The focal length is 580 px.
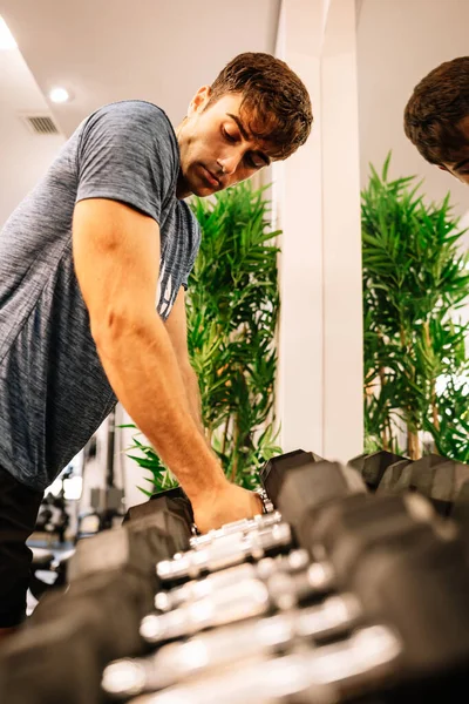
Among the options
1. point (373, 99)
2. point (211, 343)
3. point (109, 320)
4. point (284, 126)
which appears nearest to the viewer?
point (109, 320)

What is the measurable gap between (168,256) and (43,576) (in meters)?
3.88

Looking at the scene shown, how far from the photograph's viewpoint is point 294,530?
437mm

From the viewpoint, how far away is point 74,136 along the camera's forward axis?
3.23 feet

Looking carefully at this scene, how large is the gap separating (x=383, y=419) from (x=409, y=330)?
14.3 inches

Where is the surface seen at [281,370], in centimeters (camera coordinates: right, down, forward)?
(17, 6, 205)

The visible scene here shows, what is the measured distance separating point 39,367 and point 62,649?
2.41ft

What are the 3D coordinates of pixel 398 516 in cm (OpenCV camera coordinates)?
(8, 8, 30)

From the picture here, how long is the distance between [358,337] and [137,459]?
0.89m

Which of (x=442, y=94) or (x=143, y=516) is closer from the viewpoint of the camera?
(x=143, y=516)

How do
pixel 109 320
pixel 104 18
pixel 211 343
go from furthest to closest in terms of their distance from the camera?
pixel 104 18, pixel 211 343, pixel 109 320

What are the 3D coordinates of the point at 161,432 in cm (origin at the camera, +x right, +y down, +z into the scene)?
(-9, 10, 71)

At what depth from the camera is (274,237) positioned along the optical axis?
228cm

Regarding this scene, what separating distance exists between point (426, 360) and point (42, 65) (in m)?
2.57

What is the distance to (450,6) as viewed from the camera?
9.20 ft

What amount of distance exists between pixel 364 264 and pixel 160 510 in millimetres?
1898

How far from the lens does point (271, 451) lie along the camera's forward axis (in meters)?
1.92

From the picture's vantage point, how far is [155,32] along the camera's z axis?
2.90 metres

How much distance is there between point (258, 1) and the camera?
105 inches

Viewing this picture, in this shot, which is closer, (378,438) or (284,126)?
(284,126)

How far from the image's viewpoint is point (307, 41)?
2330mm

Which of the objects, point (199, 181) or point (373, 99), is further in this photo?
point (373, 99)

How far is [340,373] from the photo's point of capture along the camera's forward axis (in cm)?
202
